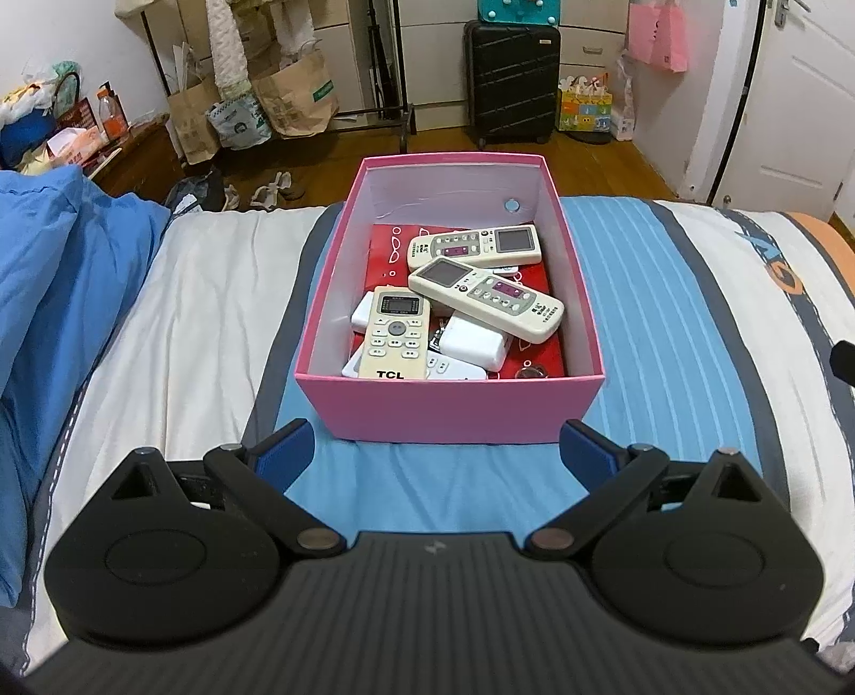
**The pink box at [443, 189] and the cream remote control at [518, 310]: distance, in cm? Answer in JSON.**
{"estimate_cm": 20.5}

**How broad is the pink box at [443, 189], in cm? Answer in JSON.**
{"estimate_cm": 21.7}

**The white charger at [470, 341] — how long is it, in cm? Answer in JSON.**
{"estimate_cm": 6.2}

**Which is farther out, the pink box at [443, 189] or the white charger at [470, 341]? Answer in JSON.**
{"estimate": "pink box"}

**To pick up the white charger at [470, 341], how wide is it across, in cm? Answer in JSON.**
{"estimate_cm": 3.8}

